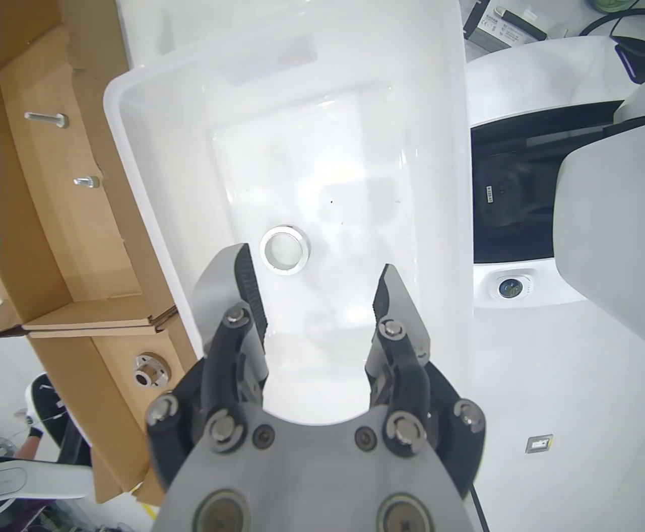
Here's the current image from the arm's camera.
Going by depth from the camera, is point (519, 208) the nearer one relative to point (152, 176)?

No

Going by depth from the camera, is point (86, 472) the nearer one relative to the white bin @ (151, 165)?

No

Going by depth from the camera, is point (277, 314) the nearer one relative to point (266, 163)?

No

